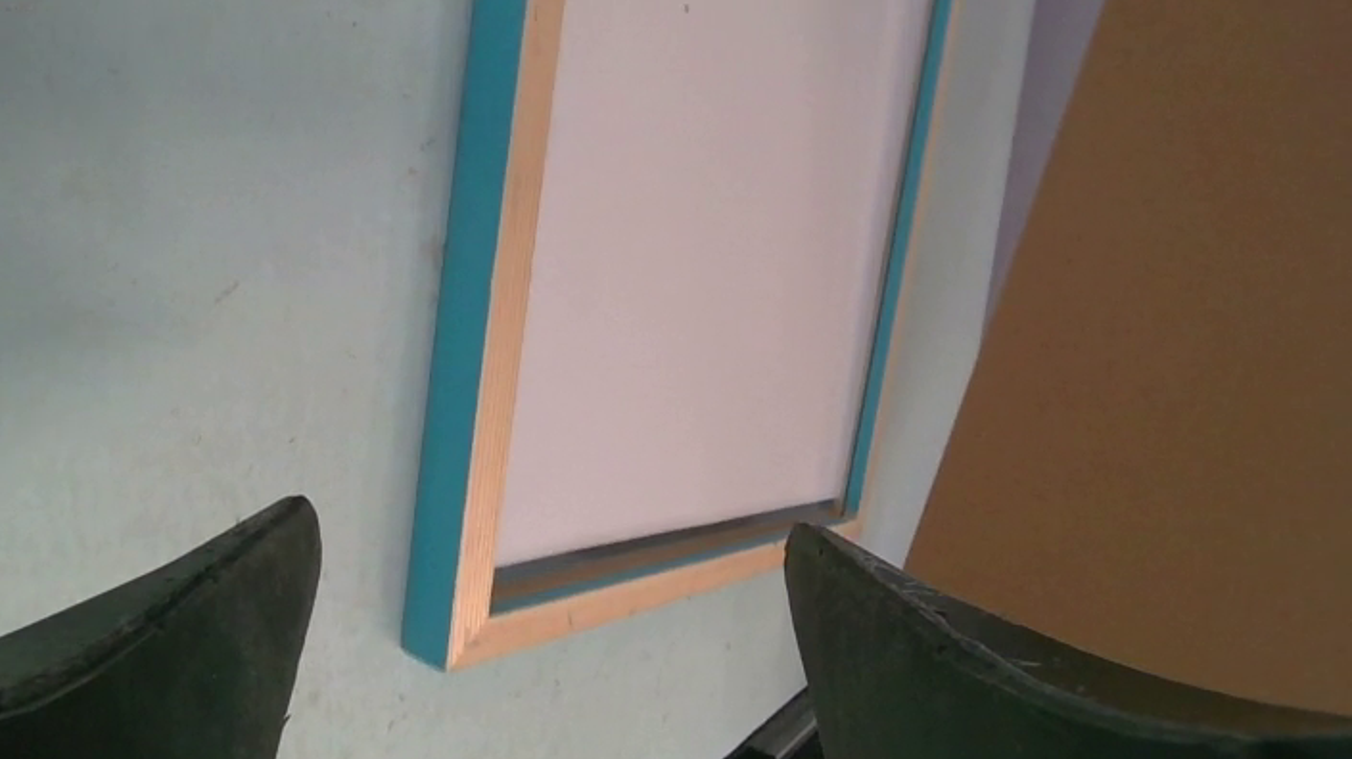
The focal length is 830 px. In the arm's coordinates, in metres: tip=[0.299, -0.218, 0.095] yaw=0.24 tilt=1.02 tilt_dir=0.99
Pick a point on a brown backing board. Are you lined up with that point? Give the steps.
Brown backing board: pixel (1142, 520)
Spot straight below the gripper: (276, 458)
Error right in the image ≈ 0.337 m
Error up in the image ≈ -0.076 m
Image right, in the arm's axes = (cos(yaw), sin(yaw)) = (cos(0.24), sin(0.24)) = (0.971, 0.238)
Image up, in the arm's axes = (-sin(yaw), cos(yaw)) = (-0.238, 0.971)
Move = error right × image right + error up × image up = 0.337 × (0.971, 0.238) + (-0.076) × (-0.238, 0.971) = (0.345, 0.006) m
New position = tip + move = (0.299, -0.218) + (0.345, 0.006) = (0.644, -0.212) m
Distance to move = √(0.345² + 0.006²) = 0.345 m
Lined up (within 0.02 m)? 0.345 ≥ 0.02, so no
